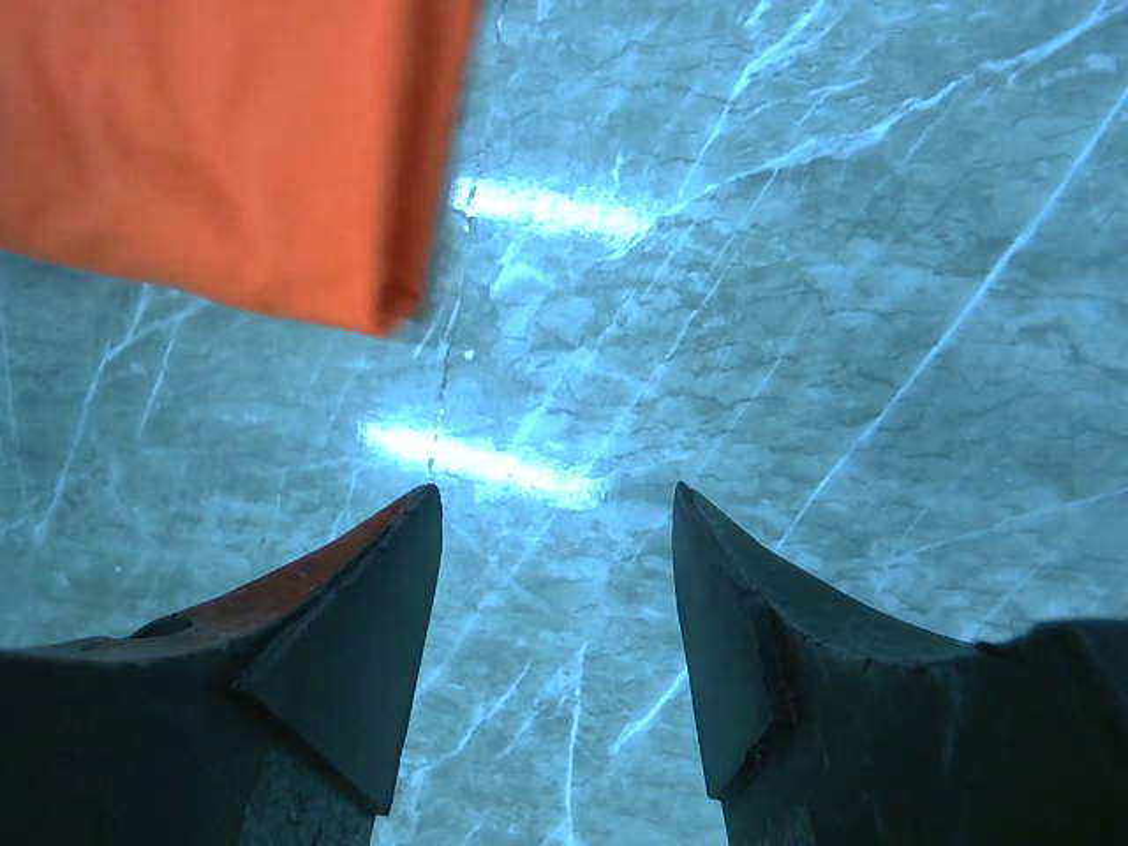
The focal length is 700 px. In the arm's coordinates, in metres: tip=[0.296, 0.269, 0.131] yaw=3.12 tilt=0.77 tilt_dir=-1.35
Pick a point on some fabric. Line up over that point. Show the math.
Fabric: at (240, 154)
Where the gripper would land: (639, 426)
Gap right in the image ≈ -0.146 m
Gap up in the image ≈ 0.102 m
Image right, in the arm's axes = (cos(yaw), sin(yaw)) = (cos(3.12), sin(3.12)) = (-1.000, 0.022)
Image up, in the arm's axes = (-sin(yaw), cos(yaw)) = (-0.022, -1.000)
Move = gap right × image right + gap up × image up = -0.146 × (-1.000, 0.022) + 0.102 × (-0.022, -1.000) = (0.144, -0.105) m
Goal = tip + move = (0.296, 0.269) + (0.144, -0.105) = (0.440, 0.164) m
Distance to move = √(0.144² + (-0.105)²) = 0.178 m
Lined up already (within 0.02 m)? 0.178 ≥ 0.02, so no
